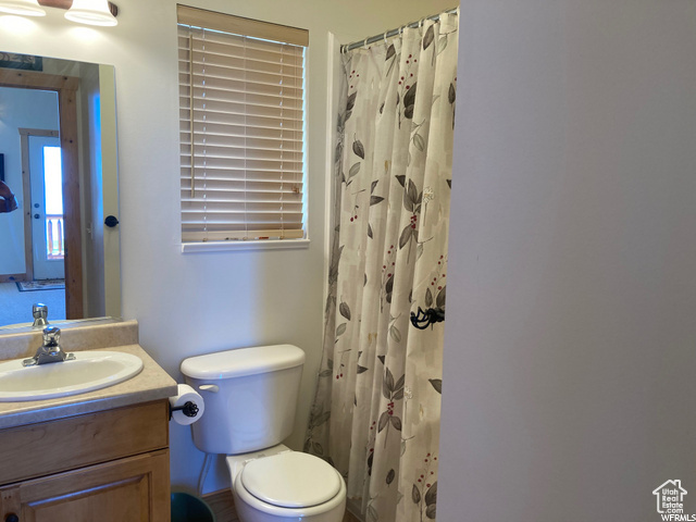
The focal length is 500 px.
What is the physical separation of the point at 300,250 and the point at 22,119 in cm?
120

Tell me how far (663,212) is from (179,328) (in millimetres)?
1976

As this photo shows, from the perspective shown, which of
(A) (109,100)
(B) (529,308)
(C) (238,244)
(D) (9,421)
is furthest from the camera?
(C) (238,244)

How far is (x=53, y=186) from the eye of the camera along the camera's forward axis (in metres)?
1.80

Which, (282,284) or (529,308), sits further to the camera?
(282,284)

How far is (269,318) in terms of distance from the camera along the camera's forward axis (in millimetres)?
2348

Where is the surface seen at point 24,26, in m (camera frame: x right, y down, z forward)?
(-1.10, -0.80, 1.71)

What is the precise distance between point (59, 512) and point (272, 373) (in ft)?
2.90

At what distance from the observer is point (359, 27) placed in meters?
2.40

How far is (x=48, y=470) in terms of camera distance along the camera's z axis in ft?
4.63

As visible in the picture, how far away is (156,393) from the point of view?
1.53 metres

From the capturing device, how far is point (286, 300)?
2.39 m

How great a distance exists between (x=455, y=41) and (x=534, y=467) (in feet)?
4.90

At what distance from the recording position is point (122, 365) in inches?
68.0

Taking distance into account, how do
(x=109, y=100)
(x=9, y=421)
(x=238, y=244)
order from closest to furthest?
1. (x=9, y=421)
2. (x=109, y=100)
3. (x=238, y=244)

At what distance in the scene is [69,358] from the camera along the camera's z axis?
1.73m

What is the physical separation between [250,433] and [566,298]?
1813 millimetres

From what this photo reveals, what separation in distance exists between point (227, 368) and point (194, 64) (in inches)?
49.0

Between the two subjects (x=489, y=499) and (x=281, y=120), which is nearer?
(x=489, y=499)

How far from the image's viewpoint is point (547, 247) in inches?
22.6

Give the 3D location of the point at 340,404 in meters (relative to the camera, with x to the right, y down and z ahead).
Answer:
(-0.03, 0.67, 2.38)

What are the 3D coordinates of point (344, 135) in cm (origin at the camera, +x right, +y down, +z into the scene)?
(-2, -58, 234)
